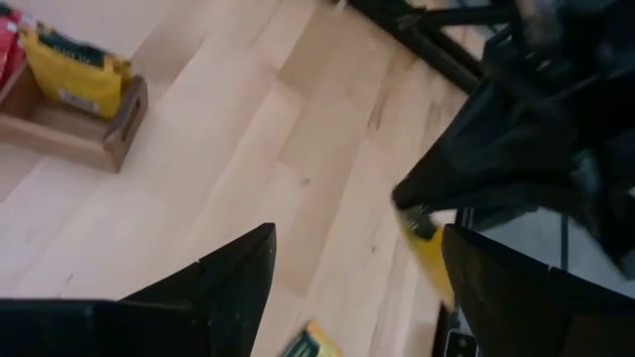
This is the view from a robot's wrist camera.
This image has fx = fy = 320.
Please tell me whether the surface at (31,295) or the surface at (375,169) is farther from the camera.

surface at (375,169)

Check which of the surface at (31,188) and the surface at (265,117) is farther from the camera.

surface at (265,117)

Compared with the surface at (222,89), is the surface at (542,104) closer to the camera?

yes

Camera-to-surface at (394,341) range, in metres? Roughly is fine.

0.39

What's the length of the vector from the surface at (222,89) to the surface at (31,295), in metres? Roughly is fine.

0.26

